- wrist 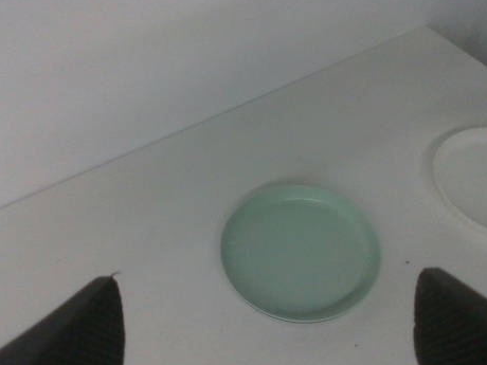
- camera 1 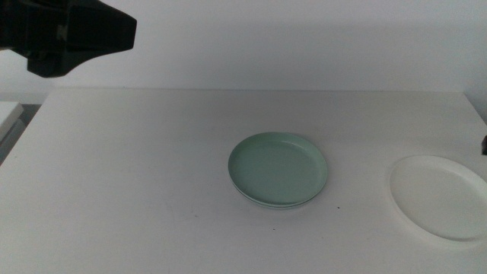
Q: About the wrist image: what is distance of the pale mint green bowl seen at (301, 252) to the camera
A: 57.5 cm or so.
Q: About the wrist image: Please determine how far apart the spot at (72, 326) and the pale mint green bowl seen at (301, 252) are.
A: About 49.7 cm, straight-line.
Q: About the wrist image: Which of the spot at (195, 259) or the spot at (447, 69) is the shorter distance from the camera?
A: The spot at (195, 259).
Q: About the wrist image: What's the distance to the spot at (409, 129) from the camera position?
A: I'd estimate 69.0 cm.
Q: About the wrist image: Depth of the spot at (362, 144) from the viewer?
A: It's 67.8 cm away.
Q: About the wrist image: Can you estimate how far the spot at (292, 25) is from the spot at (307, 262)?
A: Roughly 34.6 cm in a straight line.
